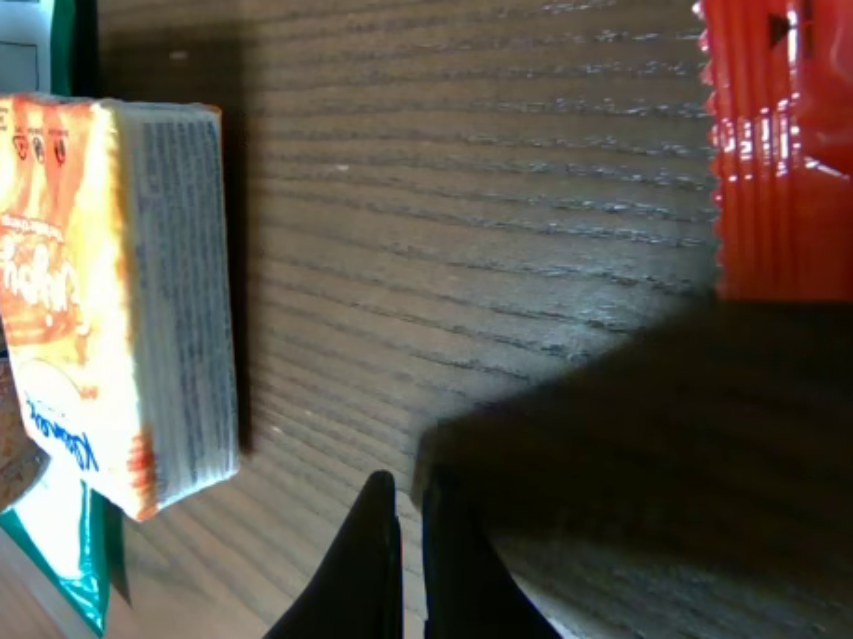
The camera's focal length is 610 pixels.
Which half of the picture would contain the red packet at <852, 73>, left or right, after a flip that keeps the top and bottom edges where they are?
Left
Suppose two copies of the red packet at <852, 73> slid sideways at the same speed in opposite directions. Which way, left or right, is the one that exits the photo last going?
Left
